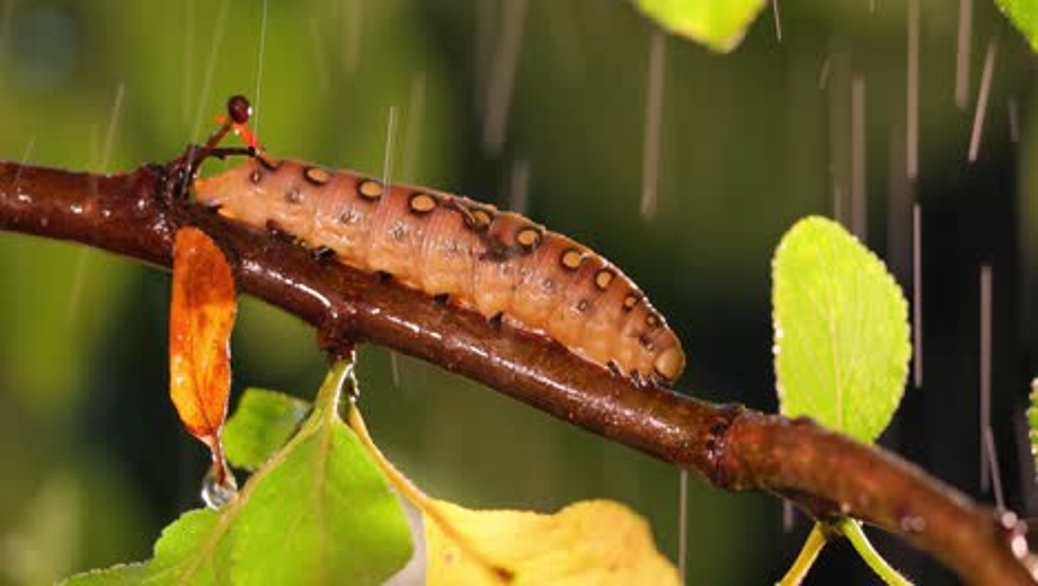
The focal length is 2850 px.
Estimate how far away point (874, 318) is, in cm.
40.8
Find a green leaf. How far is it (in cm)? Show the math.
Location: (837, 331)
Edge pixels: (815, 218), (861, 440)
Apparent span = √((861 − 815)² + (440 − 218)²) = 227 px
Actual span ≈ 3.2 cm
Distance = focal length × actual span / apparent span = 2850 × 3.2 / 227 = 40.2 cm
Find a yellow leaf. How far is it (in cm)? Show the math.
Location: (200, 338)
Edge pixels: (198, 229), (220, 482)
Apparent span = √((220 − 198)² + (482 − 229)²) = 254 px
Actual span ≈ 3.4 cm
Distance = focal length × actual span / apparent span = 2850 × 3.4 / 254 = 38.1 cm
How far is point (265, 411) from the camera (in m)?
0.433
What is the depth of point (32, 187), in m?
0.384
